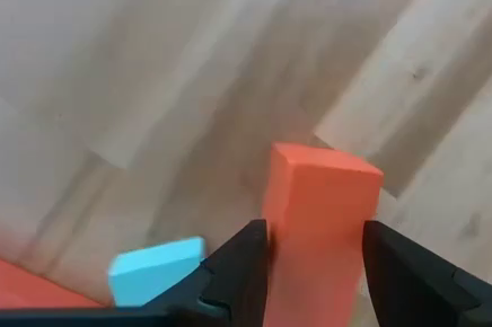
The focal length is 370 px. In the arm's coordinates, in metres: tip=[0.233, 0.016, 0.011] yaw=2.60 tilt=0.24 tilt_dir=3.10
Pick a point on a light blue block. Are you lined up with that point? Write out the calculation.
Light blue block: at (157, 268)
Spot straight below the gripper: (325, 239)
Offset right in the picture ≈ -0.051 m
Offset up in the picture ≈ -0.012 m
Picture right, in the arm's axes = (cos(yaw), sin(yaw)) = (cos(2.60), sin(2.60)) = (-0.857, 0.516)
Picture up, in the arm's axes = (-sin(yaw), cos(yaw)) = (-0.516, -0.857)
Move = offset right * picture right + offset up * picture up = -0.051 * (-0.857, 0.516) + (-0.012) * (-0.516, -0.857) = (0.050, -0.016) m
Goal = tip + move = (0.233, 0.016) + (0.050, -0.016) = (0.283, 0.000) m
Length of the move = sqrt(0.050^2 + (-0.016)^2) = 0.052 m
Lined up (within 0.02 m)? 0.052 >= 0.02, so no
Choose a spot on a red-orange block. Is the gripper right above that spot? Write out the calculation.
Red-orange block: at (316, 240)
Spot straight below the gripper: (325, 239)
Offset right in the picture ≈ -0.003 m
Offset up in the picture ≈ 0.001 m
Picture right, in the arm's axes = (cos(yaw), sin(yaw)) = (cos(2.60), sin(2.60)) = (-0.857, 0.516)
Picture up, in the arm's axes = (-sin(yaw), cos(yaw)) = (-0.516, -0.857)
Move = offset right * picture right + offset up * picture up = -0.003 * (-0.857, 0.516) + 0.001 * (-0.516, -0.857) = (0.002, -0.002) m
Goal = tip + move = (0.233, 0.016) + (0.002, -0.002) = (0.235, 0.014) m
Length of the move = sqrt(0.002^2 + (-0.002)^2) = 0.003 m
Lined up (within 0.02 m)? 0.003 < 0.02, so yes
